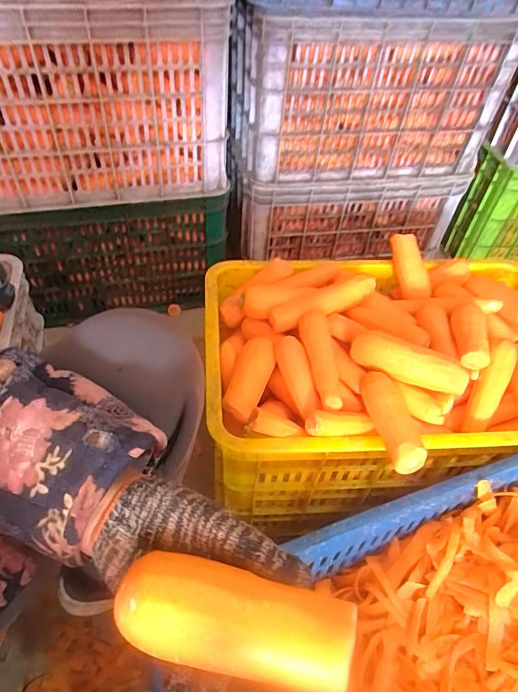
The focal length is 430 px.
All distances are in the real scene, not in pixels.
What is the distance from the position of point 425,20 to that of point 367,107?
0.132 metres

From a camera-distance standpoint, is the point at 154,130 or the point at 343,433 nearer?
the point at 343,433

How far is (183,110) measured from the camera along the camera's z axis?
78.0cm

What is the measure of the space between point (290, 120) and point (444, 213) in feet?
1.319

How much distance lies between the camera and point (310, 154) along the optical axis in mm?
901

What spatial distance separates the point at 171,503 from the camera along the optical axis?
0.225 meters

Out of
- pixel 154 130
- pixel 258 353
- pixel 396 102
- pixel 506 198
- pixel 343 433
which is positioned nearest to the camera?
pixel 343 433

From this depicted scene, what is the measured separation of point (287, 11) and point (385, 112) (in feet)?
0.794

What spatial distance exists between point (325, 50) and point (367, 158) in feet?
0.689

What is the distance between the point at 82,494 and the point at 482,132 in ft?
3.215

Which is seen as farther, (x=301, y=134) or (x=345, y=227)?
(x=345, y=227)

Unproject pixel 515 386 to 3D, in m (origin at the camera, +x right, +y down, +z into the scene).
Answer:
(0.315, 0.057, 0.539)

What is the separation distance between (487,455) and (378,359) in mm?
187

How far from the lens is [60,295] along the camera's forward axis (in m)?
0.947

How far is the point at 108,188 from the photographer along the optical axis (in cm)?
82.4

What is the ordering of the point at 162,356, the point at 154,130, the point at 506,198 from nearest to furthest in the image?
the point at 162,356
the point at 154,130
the point at 506,198

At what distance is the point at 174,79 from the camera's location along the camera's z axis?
74.5cm

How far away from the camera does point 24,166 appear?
75.5 centimetres

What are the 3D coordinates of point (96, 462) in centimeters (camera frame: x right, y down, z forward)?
(-10.0, 7.3, 24.9)

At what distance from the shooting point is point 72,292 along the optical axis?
37.22 inches

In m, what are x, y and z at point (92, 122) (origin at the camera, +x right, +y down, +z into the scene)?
(-0.266, -0.340, 0.749)

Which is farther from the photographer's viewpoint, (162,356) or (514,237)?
(514,237)

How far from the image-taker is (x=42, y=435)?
0.865ft
